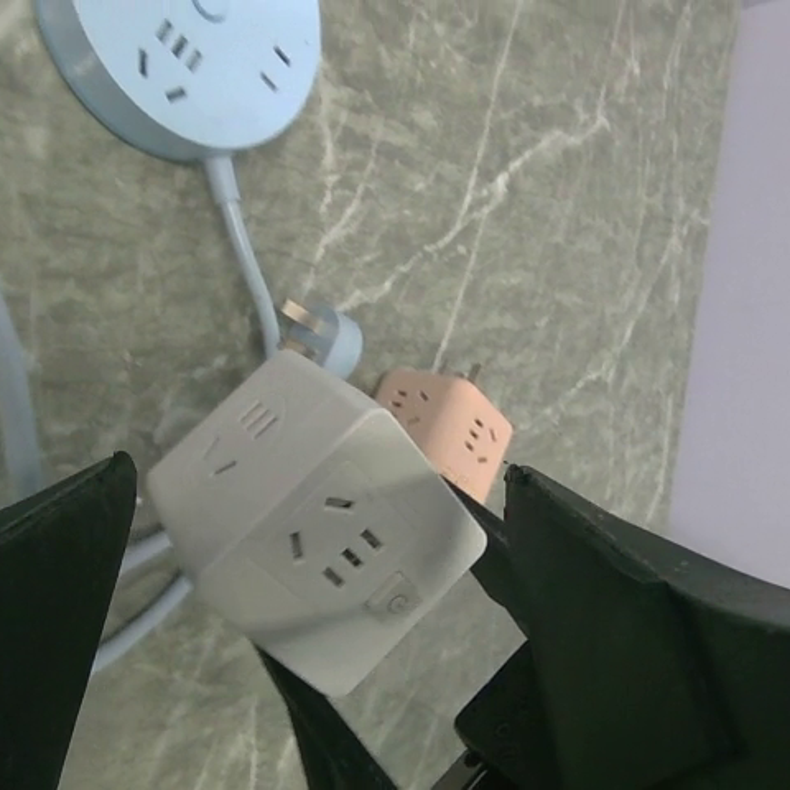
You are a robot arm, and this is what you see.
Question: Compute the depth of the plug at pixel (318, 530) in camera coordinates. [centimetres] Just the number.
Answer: 14.7

